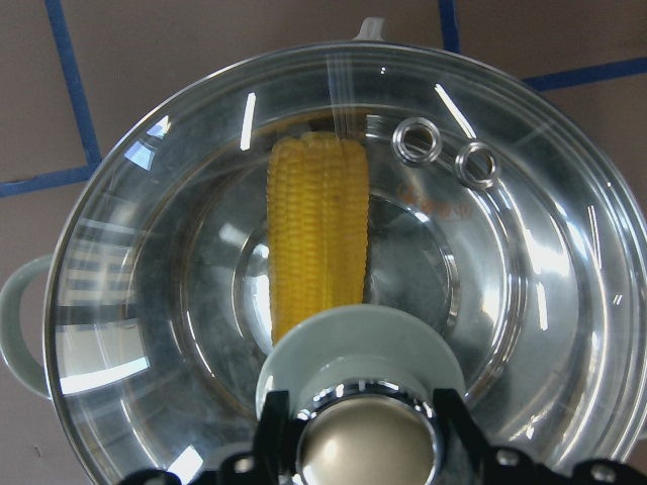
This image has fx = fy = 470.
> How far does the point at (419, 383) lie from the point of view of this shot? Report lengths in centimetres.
Depth: 14.2 centimetres.
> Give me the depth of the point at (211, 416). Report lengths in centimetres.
The point at (211, 416) sits about 25.2 centimetres away.
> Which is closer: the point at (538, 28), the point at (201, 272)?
It looks like the point at (201, 272) is nearer.
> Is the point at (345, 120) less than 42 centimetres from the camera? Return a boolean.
true
